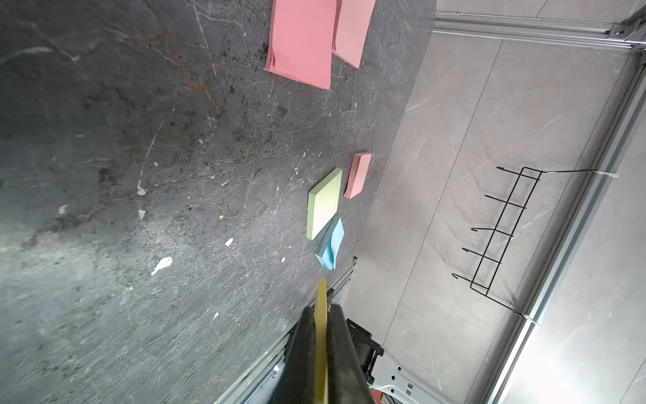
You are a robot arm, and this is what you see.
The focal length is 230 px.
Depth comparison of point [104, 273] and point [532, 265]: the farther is point [532, 265].
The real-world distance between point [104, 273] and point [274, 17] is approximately 169 millimeters.
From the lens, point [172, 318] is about 162 millimeters away.
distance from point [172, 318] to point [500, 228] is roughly 754 millimeters
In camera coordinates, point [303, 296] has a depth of 410 millimeters.
